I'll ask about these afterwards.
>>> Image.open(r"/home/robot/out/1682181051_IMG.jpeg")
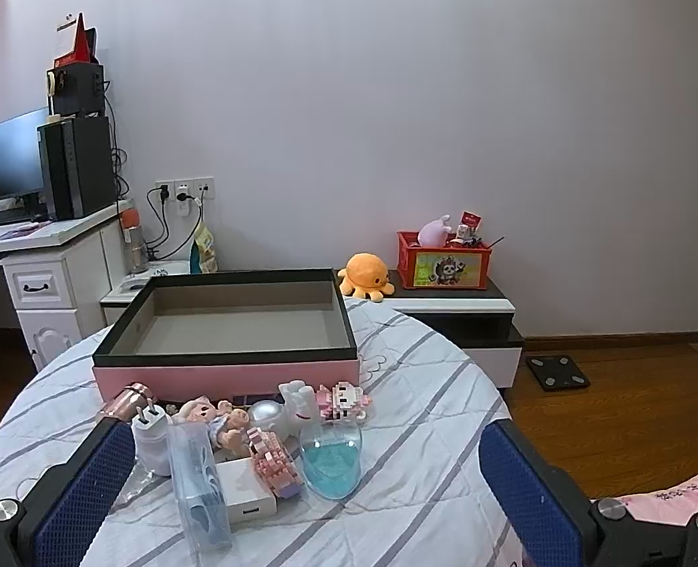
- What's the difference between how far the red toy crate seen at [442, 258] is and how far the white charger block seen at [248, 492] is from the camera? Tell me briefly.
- Around 3.9 feet, I think.
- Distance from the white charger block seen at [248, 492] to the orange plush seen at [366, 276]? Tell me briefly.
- Roughly 3.7 feet.
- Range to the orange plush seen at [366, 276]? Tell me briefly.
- Somewhere near 4.5 feet.
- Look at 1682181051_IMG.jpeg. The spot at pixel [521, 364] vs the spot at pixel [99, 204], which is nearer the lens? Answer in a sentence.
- The spot at pixel [99, 204] is the nearer one.
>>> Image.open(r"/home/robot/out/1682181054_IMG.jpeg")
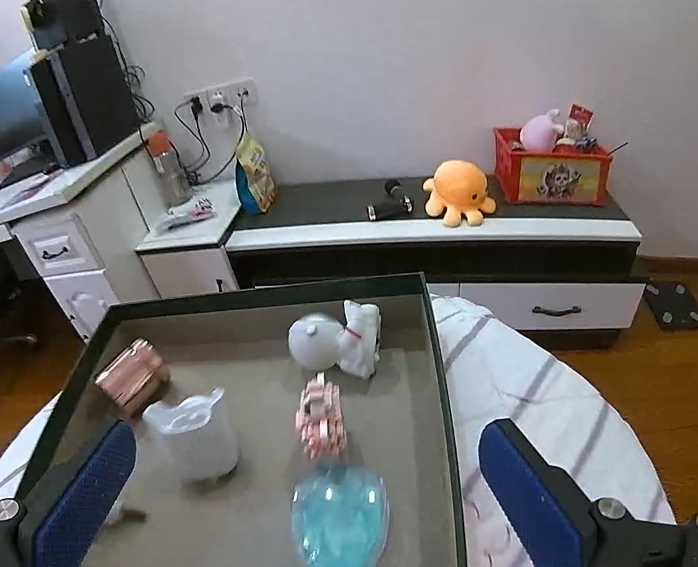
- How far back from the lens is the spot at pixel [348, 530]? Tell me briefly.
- Somewhere near 0.7 feet.
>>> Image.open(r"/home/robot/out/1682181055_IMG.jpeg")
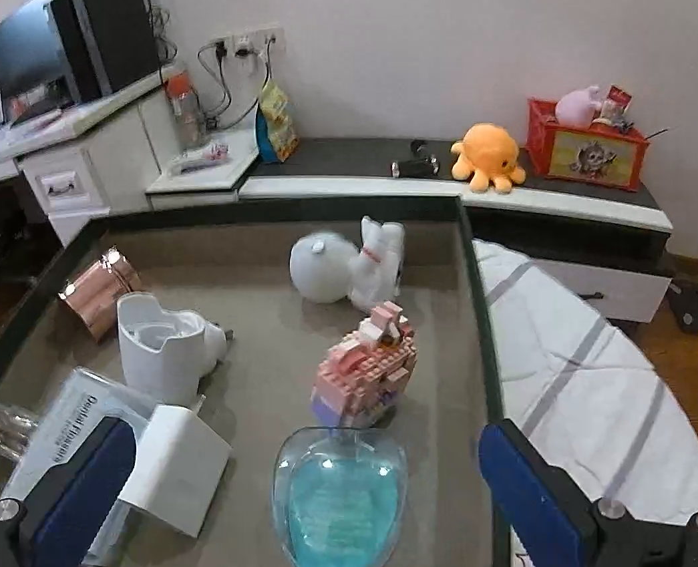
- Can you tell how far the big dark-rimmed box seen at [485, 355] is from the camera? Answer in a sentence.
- It's 0.6 feet away.
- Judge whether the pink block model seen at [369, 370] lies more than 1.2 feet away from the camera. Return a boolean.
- False
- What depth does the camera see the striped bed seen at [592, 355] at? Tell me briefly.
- 0.7 feet, roughly.
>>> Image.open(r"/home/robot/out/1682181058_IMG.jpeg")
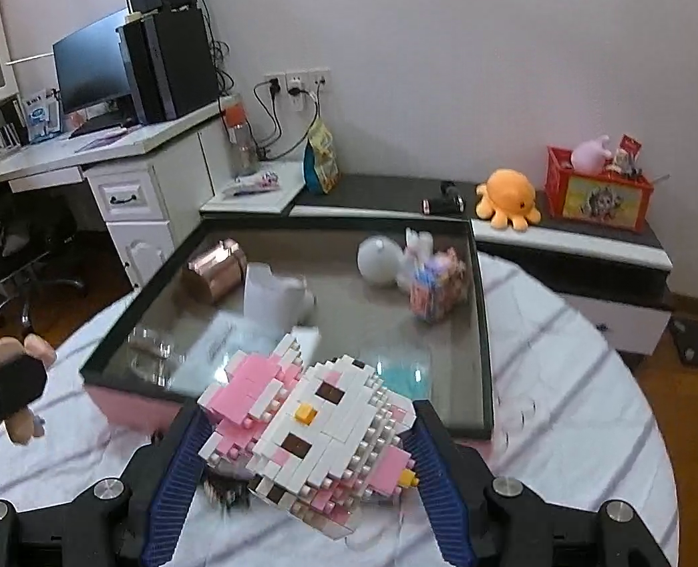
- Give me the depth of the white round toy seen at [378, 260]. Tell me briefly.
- Estimated at 1.2 feet.
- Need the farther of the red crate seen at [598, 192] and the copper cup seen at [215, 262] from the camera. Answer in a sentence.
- It would be the red crate.
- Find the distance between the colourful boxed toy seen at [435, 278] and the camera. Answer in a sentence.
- I'd estimate 1.0 feet.
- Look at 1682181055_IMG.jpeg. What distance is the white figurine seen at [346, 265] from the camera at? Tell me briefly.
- Around 0.8 feet.
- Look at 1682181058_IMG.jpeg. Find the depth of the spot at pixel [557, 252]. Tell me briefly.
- Depth: 3.3 feet.
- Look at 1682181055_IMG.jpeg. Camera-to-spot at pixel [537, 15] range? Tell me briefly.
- 2.9 feet, roughly.
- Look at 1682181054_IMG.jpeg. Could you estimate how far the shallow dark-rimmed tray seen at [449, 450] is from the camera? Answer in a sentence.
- The shallow dark-rimmed tray seen at [449, 450] sits about 0.7 feet away.
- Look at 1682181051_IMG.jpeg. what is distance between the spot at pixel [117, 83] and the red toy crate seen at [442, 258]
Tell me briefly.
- 4.8 feet or so.
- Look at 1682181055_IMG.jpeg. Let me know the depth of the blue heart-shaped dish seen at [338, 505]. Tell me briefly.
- Estimated at 0.5 feet.
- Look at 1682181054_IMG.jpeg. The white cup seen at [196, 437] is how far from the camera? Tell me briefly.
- Somewhere near 0.7 feet.
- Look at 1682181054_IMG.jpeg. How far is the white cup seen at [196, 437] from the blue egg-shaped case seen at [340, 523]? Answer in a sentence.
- My estimate is 0.3 feet.
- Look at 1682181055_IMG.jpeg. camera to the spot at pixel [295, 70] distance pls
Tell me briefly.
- 3.8 feet from the camera.
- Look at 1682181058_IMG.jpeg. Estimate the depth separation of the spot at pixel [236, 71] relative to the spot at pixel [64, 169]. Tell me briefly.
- By about 0.8 feet.
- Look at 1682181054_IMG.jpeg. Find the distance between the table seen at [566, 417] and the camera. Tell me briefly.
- About 0.8 feet.
